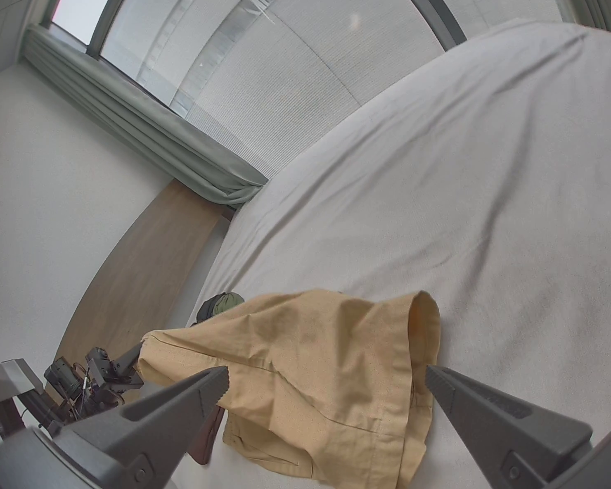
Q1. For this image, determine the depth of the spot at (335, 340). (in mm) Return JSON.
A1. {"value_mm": 176}

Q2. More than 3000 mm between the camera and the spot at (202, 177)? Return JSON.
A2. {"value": false}

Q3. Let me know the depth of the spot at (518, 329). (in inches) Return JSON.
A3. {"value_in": 4.6}

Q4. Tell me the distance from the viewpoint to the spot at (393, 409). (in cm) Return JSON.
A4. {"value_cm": 12.9}

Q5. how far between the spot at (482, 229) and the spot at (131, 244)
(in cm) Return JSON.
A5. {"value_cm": 129.1}

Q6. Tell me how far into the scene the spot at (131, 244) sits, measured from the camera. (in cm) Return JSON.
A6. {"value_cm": 91.8}

